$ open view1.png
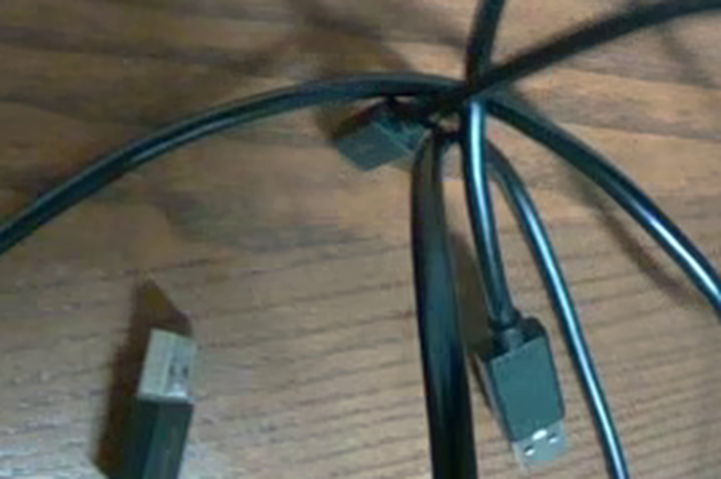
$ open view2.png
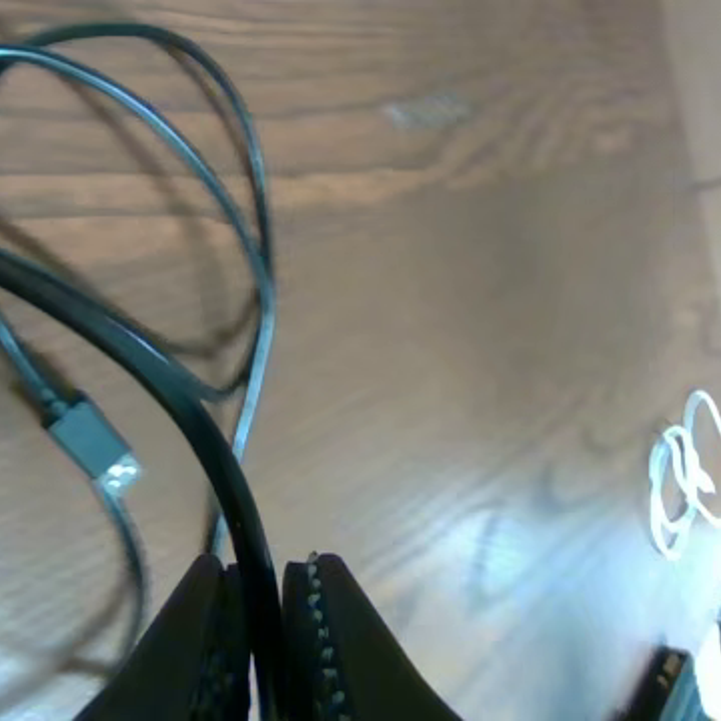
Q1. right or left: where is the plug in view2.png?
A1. left

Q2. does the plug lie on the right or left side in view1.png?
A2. right

